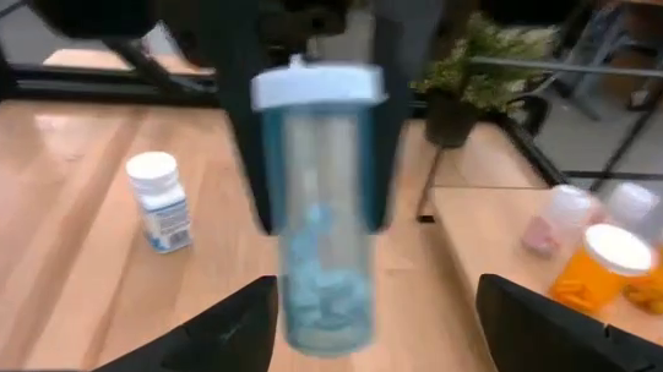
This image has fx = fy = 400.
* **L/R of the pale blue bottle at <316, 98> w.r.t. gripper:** left
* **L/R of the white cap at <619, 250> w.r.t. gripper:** right
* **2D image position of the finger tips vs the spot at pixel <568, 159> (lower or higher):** lower
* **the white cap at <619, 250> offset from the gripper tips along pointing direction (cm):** 15.5
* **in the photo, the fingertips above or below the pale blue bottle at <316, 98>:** below
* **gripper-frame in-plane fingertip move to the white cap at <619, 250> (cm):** right: 18.5, down: 5.9
